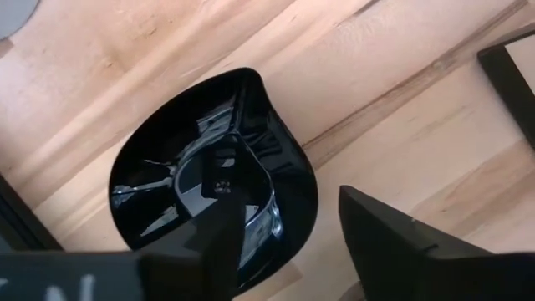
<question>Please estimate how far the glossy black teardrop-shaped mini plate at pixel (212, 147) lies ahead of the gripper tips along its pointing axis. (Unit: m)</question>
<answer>0.020 m.</answer>
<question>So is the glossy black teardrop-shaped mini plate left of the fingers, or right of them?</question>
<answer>Left.</answer>
